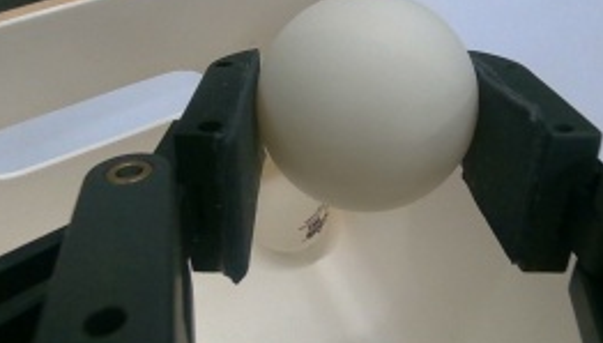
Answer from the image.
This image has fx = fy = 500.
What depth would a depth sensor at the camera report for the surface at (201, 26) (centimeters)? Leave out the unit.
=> 16.2
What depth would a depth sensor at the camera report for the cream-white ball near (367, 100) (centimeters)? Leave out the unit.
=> 9.3
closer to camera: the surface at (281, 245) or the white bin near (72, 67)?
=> white bin near (72, 67)
